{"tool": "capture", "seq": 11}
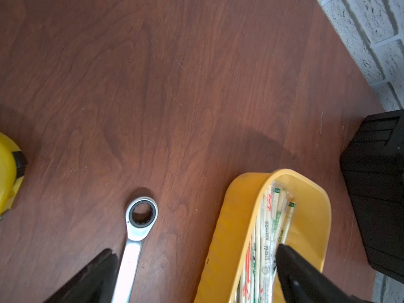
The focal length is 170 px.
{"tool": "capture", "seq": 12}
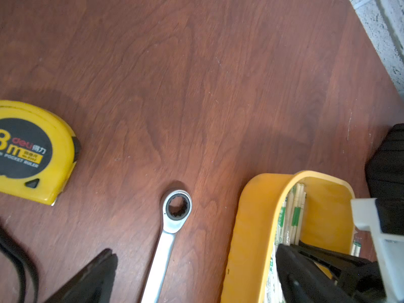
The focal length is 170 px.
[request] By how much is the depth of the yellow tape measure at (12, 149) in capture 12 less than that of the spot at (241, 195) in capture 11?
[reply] 9 centimeters
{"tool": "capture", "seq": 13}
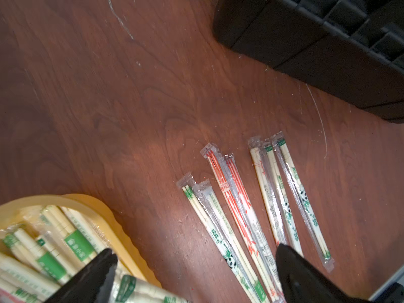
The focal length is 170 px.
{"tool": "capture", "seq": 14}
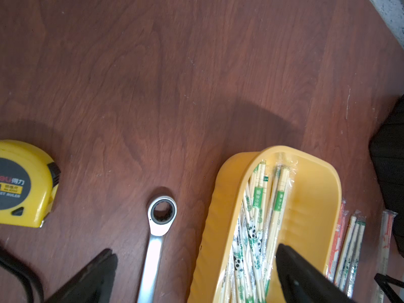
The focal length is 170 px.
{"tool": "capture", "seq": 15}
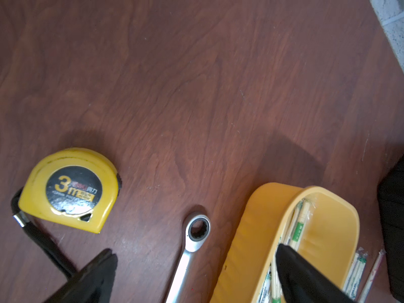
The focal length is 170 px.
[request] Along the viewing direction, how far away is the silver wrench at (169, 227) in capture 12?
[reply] 16 centimeters
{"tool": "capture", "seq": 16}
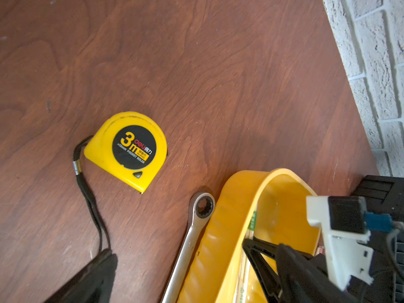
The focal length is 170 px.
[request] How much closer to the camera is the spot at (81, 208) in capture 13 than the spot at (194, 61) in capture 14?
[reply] 4 centimeters
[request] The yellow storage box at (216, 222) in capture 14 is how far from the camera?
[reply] 18 centimeters
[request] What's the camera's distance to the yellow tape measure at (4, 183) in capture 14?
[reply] 11 centimeters
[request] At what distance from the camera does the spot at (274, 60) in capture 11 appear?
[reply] 27 centimeters
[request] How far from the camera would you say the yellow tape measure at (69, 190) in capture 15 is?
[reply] 12 centimeters
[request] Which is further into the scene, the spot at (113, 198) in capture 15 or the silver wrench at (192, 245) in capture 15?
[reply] The silver wrench at (192, 245) in capture 15
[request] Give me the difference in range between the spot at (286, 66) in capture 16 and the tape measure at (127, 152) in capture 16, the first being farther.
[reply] 15 centimeters
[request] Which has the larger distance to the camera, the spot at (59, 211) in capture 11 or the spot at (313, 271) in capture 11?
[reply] The spot at (59, 211) in capture 11
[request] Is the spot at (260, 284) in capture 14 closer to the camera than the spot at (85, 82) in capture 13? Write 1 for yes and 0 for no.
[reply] 0
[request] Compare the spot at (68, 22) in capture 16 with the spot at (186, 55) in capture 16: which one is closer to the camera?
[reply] The spot at (68, 22) in capture 16
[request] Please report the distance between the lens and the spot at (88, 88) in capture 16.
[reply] 14 centimeters
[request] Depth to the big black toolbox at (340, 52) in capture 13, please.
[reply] 17 centimeters
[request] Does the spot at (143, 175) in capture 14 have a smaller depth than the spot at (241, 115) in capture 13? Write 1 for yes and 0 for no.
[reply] 1
